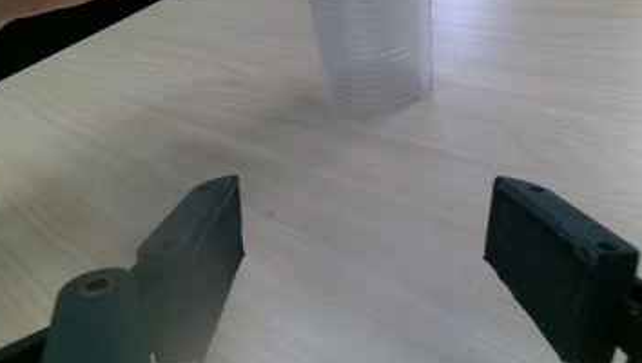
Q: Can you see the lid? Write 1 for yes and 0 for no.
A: 0
